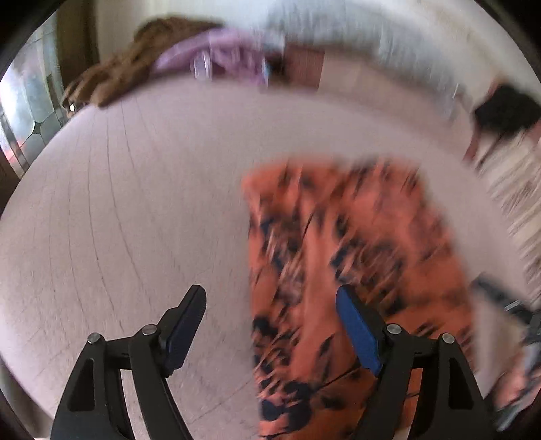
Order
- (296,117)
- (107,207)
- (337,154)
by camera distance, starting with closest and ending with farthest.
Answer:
(107,207)
(337,154)
(296,117)

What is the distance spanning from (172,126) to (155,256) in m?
0.221

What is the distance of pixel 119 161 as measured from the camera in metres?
0.218

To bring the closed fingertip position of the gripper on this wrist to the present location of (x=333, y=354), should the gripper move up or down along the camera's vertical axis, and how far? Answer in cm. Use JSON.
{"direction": "down", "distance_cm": 3.6}

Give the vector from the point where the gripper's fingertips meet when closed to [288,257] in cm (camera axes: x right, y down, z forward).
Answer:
(1.2, -1.8, 0.3)

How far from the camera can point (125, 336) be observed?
121 millimetres

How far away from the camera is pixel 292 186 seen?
0.536 ft

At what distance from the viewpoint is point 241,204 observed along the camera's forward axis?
0.206 m

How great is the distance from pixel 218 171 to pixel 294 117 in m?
0.197

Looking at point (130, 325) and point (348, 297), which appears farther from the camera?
point (130, 325)

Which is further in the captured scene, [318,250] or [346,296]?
[318,250]

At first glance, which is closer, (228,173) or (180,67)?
(228,173)

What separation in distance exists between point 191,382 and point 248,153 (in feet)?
0.831

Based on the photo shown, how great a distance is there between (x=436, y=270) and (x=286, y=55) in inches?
23.13

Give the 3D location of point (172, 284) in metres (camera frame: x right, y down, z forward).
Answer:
(-0.080, 0.044, 0.153)

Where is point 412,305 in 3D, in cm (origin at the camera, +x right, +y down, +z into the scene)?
(11.2, 5.9, 12.8)

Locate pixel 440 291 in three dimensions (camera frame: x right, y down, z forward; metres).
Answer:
(0.154, 0.055, 0.134)

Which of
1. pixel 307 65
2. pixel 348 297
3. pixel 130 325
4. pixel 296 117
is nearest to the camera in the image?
pixel 348 297

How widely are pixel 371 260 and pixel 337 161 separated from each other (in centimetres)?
18.3

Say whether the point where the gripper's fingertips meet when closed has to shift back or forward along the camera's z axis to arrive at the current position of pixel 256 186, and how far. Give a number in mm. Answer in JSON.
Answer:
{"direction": "forward", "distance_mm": 38}

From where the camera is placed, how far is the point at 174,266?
161mm

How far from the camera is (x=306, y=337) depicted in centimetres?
10.8

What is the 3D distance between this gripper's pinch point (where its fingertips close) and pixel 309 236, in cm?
4.2

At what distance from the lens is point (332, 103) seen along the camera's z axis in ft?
1.353

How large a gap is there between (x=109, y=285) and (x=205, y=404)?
12.8 centimetres

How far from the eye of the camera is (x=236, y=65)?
1.092ft

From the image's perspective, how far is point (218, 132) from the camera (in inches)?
10.62
